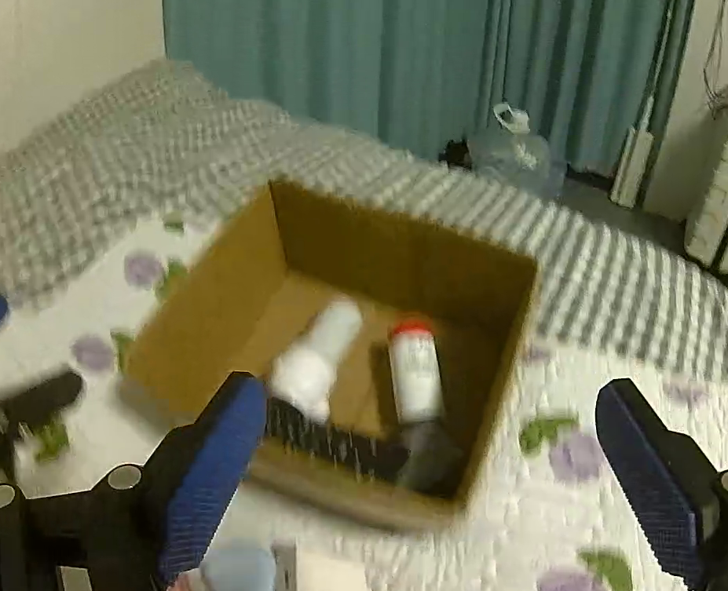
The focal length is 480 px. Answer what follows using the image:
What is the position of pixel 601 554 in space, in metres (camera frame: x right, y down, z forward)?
(0.150, 0.180, 0.265)

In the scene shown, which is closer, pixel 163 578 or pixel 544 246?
pixel 163 578

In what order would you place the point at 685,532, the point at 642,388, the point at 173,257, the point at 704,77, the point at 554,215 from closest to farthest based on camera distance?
1. the point at 685,532
2. the point at 642,388
3. the point at 173,257
4. the point at 554,215
5. the point at 704,77

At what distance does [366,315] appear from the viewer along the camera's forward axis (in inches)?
16.40

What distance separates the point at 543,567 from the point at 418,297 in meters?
0.233

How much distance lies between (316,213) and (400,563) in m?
0.263

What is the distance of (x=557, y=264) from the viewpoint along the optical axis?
1.437 ft

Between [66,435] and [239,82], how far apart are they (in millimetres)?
1121

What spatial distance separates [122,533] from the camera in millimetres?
66

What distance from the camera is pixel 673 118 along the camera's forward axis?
1.609 meters

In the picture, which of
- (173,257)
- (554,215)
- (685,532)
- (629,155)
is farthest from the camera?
(629,155)

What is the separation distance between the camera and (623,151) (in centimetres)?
185.4

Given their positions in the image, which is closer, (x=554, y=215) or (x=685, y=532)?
(x=685, y=532)

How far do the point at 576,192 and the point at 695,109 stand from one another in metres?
0.679

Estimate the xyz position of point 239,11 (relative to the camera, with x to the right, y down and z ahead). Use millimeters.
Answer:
(-348, -720, 1076)

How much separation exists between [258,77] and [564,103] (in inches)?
55.76

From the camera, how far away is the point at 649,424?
8.5 centimetres

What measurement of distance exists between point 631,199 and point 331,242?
6.484 ft

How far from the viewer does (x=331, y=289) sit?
43.5 centimetres

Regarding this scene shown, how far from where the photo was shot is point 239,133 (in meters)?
0.691

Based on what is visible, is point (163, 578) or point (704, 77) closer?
point (163, 578)

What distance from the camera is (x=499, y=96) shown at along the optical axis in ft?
6.922

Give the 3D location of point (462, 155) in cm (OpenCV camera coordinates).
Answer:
(43.2, -62.3, 207.1)
